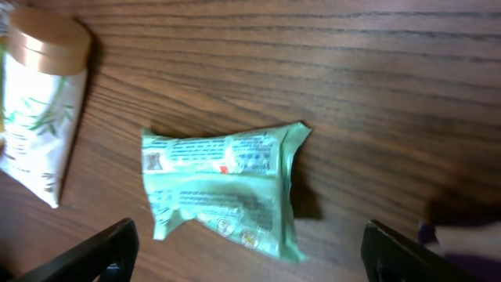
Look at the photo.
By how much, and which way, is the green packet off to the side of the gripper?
left 20 millimetres
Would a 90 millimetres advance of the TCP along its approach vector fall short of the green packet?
no
